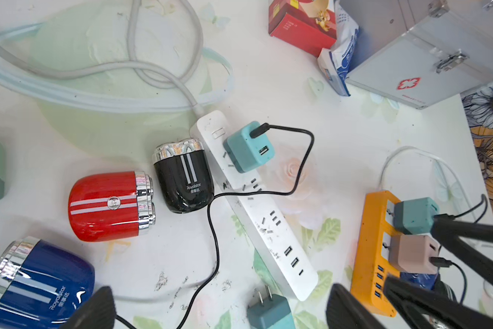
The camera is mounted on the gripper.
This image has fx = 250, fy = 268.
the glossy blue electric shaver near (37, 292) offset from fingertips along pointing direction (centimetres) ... 5.8
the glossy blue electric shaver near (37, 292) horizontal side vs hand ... left
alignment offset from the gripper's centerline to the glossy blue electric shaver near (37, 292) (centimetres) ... left: 13.4 and down: 7.3
